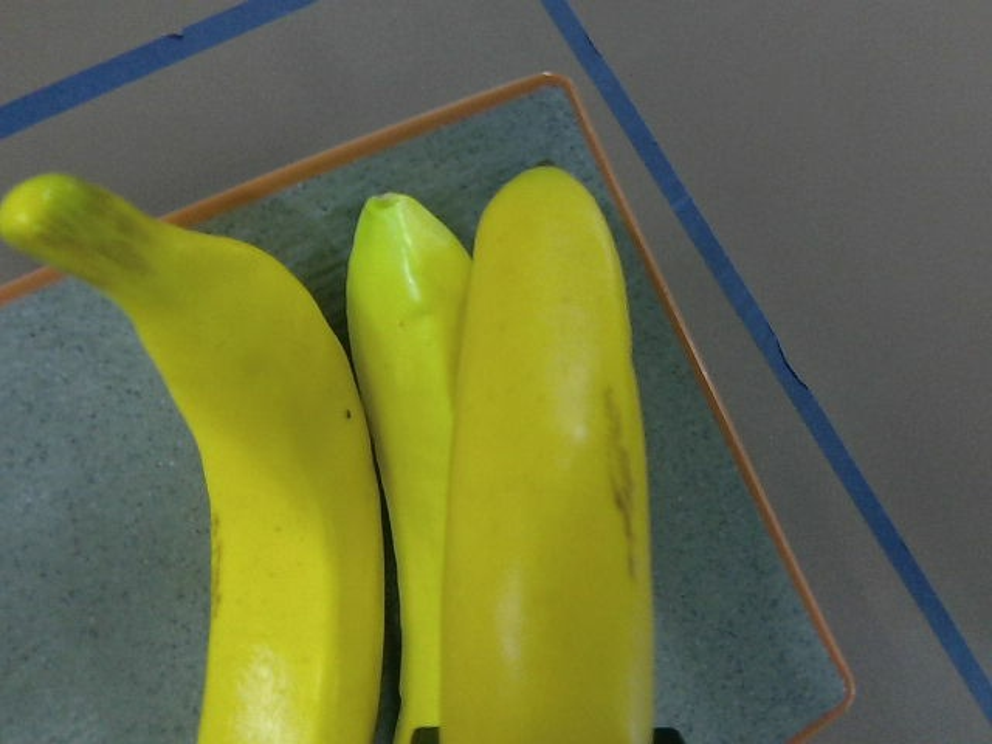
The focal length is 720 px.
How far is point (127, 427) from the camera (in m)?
0.187
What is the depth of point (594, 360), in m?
0.141
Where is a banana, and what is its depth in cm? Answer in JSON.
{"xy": [546, 611], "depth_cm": 12.2}
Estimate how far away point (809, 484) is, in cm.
29.2
